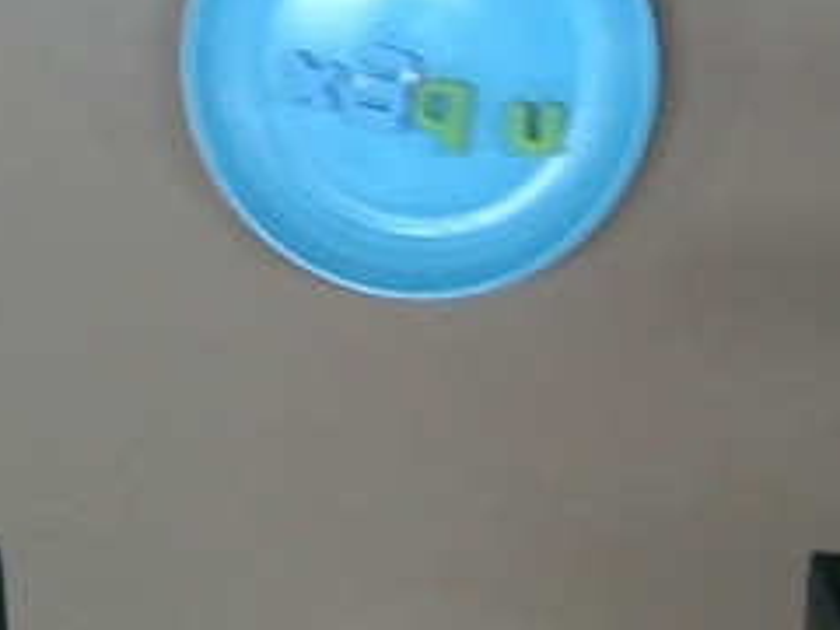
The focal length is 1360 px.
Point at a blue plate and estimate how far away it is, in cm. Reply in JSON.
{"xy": [421, 33], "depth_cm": 59.2}
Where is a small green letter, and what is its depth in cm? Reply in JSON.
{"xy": [435, 103], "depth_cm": 59.4}
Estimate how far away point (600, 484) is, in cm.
61.8
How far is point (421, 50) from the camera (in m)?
0.593
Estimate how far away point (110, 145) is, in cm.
61.2
